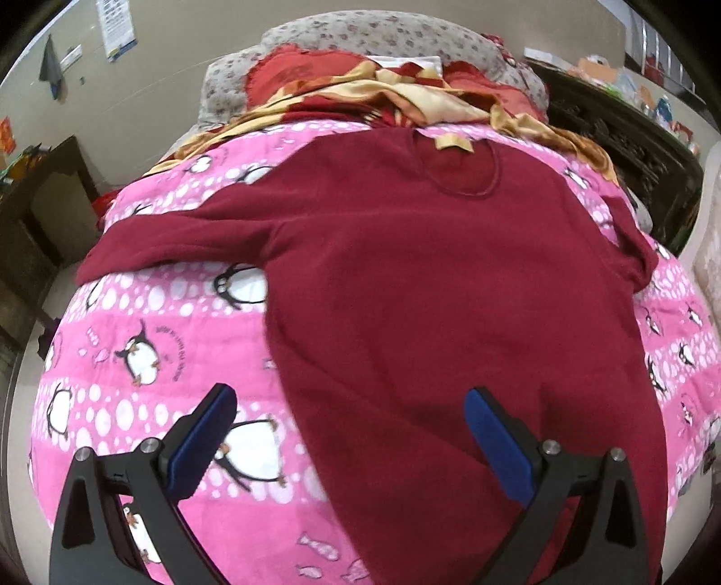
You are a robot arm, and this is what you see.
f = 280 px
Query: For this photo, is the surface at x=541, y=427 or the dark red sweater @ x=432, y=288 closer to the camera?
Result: The surface at x=541, y=427
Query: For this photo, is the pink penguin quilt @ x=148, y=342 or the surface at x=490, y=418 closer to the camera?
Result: The surface at x=490, y=418
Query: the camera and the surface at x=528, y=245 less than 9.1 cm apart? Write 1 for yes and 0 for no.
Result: 0
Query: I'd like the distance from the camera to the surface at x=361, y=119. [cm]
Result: 34 cm
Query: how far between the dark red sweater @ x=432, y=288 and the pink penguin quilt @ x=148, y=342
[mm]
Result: 233 mm
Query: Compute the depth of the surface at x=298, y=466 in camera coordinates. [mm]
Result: 145 mm
